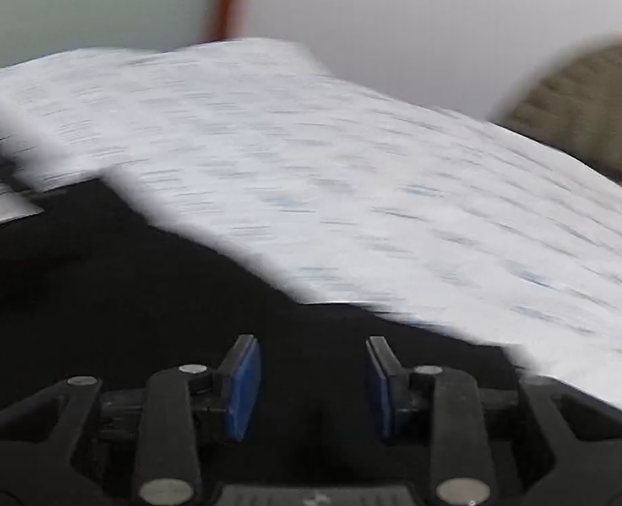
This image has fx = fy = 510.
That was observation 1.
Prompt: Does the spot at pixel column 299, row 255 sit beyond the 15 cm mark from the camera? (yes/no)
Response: yes

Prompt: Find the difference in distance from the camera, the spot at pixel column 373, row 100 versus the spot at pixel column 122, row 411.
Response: about 62.4 cm

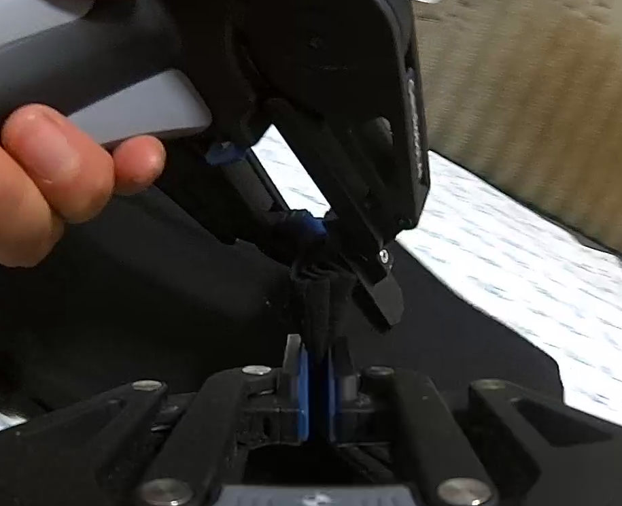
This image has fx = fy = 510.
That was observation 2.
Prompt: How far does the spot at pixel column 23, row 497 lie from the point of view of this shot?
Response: about 5.2 cm

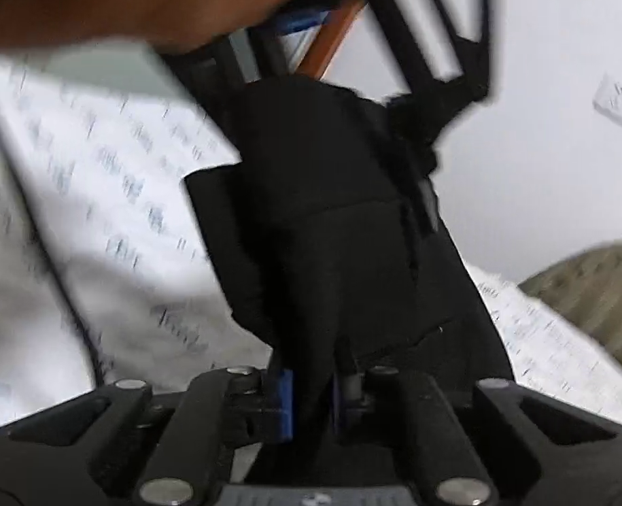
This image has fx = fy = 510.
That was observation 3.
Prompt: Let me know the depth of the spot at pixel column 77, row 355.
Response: about 20.0 cm

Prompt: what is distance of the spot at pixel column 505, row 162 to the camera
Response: about 119.6 cm

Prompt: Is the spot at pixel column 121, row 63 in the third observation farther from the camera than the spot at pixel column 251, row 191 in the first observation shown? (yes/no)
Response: yes

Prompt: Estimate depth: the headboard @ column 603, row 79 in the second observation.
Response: about 112.9 cm

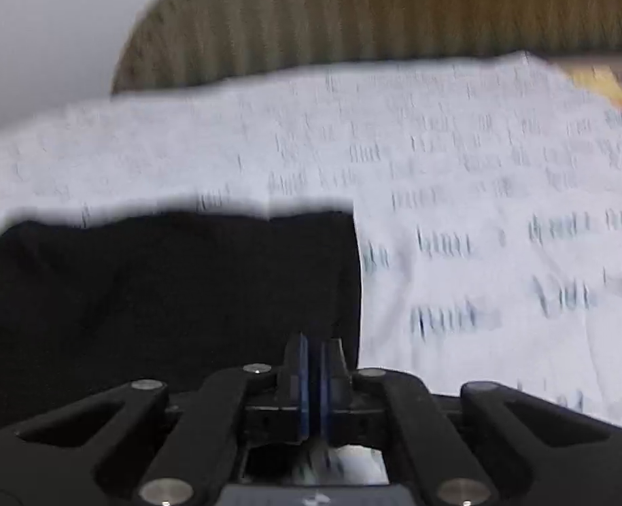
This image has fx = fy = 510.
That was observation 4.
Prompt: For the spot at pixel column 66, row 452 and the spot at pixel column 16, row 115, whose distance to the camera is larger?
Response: the spot at pixel column 16, row 115

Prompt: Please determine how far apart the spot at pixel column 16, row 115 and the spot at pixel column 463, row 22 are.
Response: about 125.8 cm

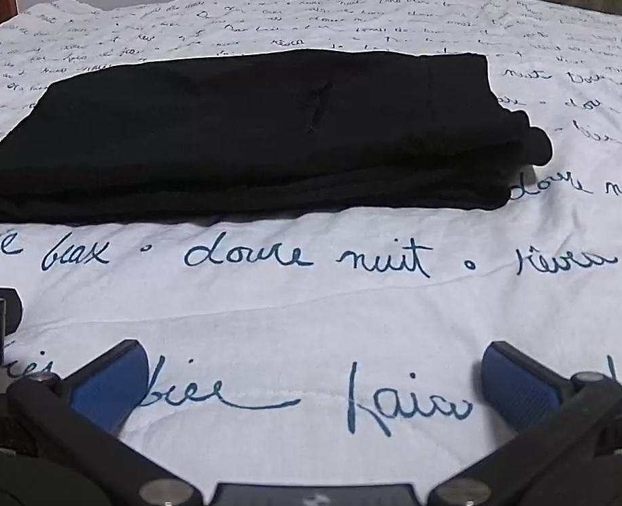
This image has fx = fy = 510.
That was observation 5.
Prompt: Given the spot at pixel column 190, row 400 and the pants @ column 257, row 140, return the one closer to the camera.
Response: the spot at pixel column 190, row 400

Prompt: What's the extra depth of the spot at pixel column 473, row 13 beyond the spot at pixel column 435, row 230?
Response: about 43.2 cm

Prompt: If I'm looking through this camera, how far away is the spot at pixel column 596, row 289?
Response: about 16.4 cm

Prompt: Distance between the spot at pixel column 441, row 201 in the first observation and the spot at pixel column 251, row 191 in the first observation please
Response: about 17.3 cm

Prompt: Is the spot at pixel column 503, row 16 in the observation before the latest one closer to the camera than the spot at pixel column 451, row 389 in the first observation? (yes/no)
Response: no

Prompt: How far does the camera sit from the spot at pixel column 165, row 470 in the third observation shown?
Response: about 6.2 cm

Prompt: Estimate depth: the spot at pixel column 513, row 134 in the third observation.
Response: about 118.5 cm

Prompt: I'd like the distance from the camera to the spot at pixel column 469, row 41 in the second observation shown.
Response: about 116.4 cm

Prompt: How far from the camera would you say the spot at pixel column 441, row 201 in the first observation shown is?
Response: about 44.8 cm

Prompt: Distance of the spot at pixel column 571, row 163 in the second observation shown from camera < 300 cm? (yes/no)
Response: yes

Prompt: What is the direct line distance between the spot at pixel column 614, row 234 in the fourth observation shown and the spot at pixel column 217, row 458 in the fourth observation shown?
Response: about 26.8 cm

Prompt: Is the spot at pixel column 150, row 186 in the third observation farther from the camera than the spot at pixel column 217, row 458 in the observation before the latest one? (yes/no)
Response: yes

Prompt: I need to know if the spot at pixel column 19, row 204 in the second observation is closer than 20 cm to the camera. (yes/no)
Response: yes

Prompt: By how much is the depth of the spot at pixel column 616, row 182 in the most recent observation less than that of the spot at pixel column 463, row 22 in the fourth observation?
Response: 96.2 cm

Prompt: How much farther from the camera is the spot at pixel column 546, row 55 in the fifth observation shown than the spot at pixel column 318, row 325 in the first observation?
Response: 20.7 cm

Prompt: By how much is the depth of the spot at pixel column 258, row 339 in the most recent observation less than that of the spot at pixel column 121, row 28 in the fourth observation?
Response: 102.2 cm

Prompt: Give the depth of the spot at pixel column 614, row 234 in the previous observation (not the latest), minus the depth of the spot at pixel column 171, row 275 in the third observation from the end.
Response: -4.4 cm

